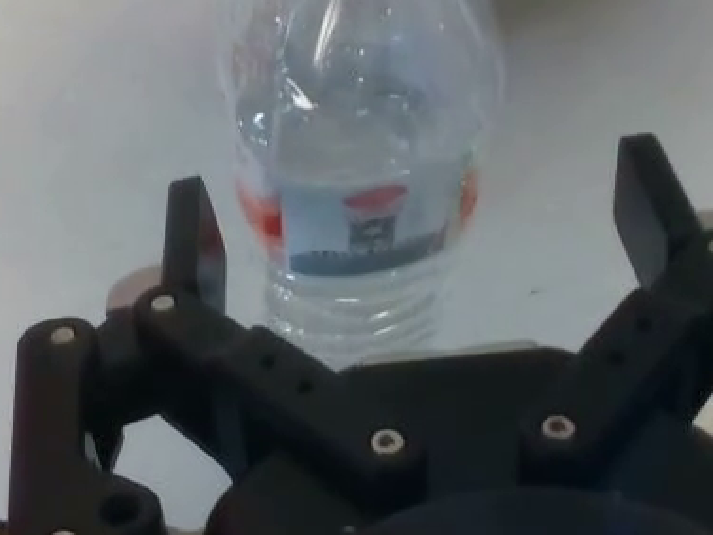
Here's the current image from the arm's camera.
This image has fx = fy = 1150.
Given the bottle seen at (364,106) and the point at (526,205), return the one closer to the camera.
Of the bottle seen at (364,106) and the point at (526,205), the shallower in depth is the bottle seen at (364,106).
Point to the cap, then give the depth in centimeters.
I don't see any cap in this image.
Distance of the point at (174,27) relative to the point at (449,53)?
distance from the point at (449,53) to the point at (174,27) is roughly 9.3 centimeters
